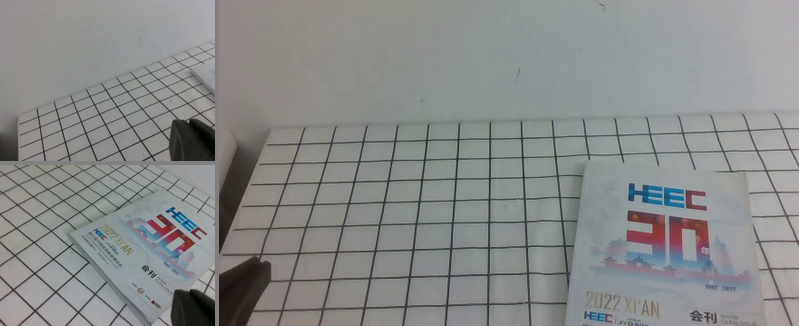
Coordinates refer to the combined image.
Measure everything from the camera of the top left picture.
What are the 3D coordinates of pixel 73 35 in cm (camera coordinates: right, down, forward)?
(-8.3, -11.9, 51.0)

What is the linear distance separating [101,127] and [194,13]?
448 millimetres

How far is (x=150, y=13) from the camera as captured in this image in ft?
1.848

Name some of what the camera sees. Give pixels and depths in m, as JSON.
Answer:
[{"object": "book", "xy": [205, 75], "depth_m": 0.582}]

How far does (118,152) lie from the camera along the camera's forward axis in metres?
0.427

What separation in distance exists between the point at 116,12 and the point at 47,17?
0.173m

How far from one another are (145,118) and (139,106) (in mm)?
48

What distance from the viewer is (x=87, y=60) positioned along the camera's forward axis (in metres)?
0.568

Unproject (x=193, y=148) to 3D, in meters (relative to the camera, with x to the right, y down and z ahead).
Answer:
(0.034, 0.026, 0.080)

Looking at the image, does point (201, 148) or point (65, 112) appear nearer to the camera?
point (201, 148)

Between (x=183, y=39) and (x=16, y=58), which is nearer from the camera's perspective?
(x=16, y=58)

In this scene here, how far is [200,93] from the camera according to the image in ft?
1.757

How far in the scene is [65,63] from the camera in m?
0.544

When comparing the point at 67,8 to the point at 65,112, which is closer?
the point at 67,8

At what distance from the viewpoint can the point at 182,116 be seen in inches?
19.23

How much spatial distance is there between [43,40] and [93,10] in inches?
5.57

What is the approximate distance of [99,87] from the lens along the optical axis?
2.069 feet

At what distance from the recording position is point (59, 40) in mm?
501
